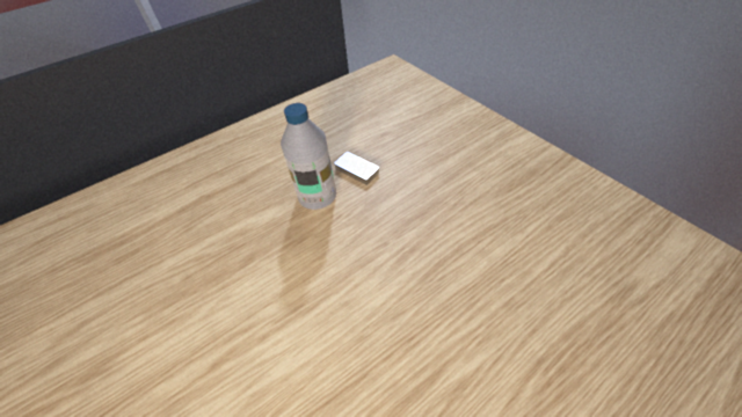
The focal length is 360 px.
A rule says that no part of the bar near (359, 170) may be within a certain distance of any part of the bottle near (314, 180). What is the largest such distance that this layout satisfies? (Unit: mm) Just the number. 30
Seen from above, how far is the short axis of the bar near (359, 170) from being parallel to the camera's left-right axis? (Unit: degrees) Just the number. 49
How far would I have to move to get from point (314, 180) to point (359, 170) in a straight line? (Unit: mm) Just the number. 101
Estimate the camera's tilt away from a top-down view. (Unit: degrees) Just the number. 40
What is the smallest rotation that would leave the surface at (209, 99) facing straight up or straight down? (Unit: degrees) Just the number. 90
